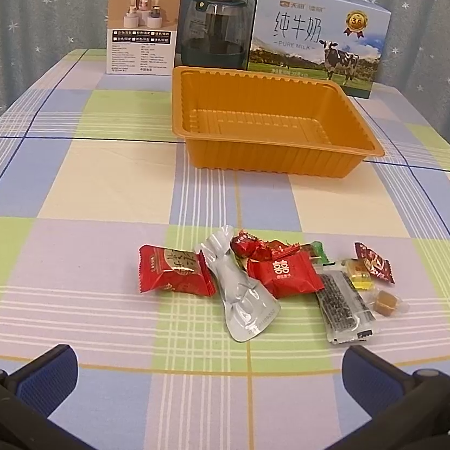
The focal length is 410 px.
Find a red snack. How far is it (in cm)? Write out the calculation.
Pixel: (173, 270)
Opposite edges: (139, 268), (209, 272)
Size in the image = √((209 − 139)² + (272 − 268)²) = 70 px
True size ≈ 6.3 cm
Distance = focal length × true size ÷ size in the image = 410 × 6.3 ÷ 70 = 36.9 cm
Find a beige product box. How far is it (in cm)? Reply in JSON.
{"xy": [144, 5], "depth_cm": 63.8}
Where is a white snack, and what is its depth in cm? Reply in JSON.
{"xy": [249, 304], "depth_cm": 33.9}
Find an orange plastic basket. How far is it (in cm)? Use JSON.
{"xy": [246, 120], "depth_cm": 61.2}
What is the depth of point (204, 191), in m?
0.48
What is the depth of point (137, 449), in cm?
25.8
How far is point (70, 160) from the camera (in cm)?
49.8
